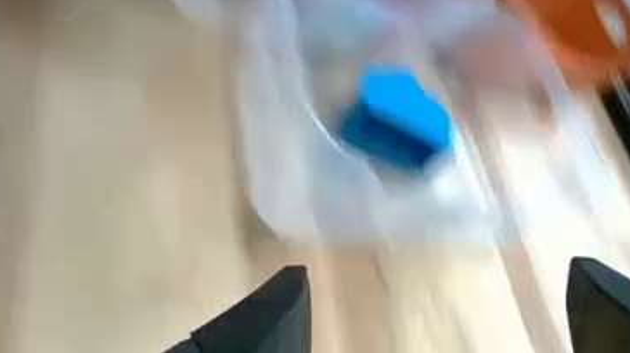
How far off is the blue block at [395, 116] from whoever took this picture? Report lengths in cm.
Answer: I'd estimate 31.6 cm.
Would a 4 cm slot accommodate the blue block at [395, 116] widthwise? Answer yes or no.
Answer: No
